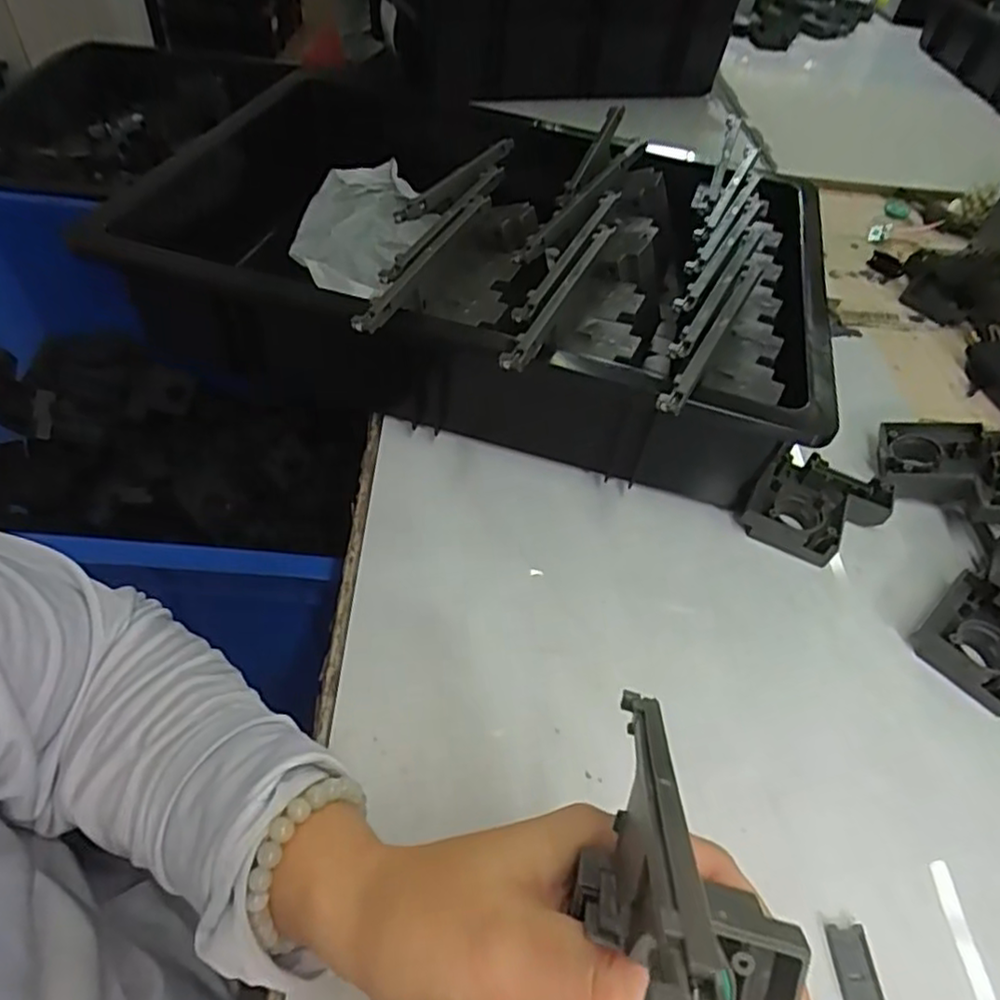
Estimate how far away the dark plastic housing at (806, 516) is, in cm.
41.6
